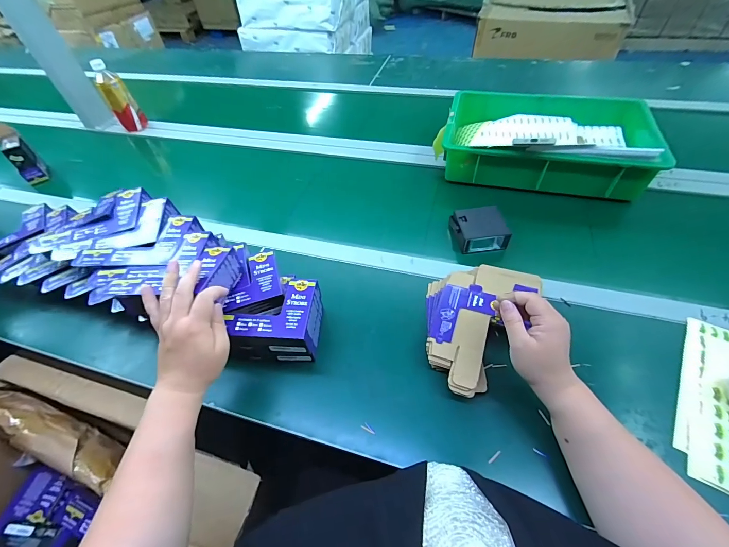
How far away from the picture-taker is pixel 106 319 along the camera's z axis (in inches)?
23.19

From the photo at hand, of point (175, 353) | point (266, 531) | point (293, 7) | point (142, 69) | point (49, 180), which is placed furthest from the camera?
point (293, 7)

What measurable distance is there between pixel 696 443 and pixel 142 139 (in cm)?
142.5

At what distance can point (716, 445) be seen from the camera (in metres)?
0.387

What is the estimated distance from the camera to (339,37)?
1713 mm

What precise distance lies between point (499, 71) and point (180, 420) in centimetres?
132.8

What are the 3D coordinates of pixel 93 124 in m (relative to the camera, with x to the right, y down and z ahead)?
(-0.857, -0.471, 1.036)

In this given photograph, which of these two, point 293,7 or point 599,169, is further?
point 293,7

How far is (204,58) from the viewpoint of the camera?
1.441 meters

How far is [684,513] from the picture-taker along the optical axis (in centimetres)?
29.6

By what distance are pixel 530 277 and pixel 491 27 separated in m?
1.430

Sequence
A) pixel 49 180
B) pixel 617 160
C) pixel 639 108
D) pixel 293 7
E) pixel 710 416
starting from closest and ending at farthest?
pixel 710 416, pixel 617 160, pixel 639 108, pixel 49 180, pixel 293 7

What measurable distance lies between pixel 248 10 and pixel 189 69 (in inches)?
21.99

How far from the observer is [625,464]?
326mm

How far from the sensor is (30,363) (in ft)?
1.915

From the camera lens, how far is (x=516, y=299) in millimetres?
398

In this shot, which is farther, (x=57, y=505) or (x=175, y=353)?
(x=57, y=505)

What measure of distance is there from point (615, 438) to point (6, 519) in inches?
39.56

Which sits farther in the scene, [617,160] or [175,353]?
[617,160]

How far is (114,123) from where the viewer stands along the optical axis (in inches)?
42.20

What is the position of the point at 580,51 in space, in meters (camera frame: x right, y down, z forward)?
(0.888, -0.911, 1.344)

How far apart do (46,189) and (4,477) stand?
733mm

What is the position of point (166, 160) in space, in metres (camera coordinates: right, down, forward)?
(-0.665, -0.378, 1.098)
